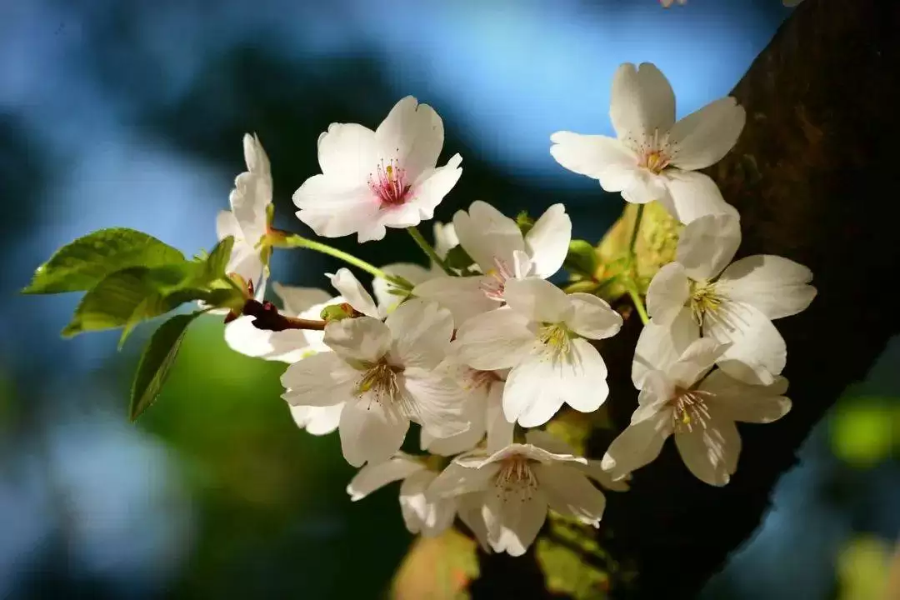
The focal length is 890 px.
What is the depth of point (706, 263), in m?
0.170
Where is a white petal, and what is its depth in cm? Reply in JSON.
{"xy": [555, 385], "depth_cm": 17.0}
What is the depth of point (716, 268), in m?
0.171
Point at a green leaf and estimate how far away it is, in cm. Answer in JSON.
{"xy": [100, 260], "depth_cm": 16.6}
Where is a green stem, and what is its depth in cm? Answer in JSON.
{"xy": [333, 252], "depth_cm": 19.6}
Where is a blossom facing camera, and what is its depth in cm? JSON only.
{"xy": [656, 146], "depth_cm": 18.3}
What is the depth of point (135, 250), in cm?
16.7
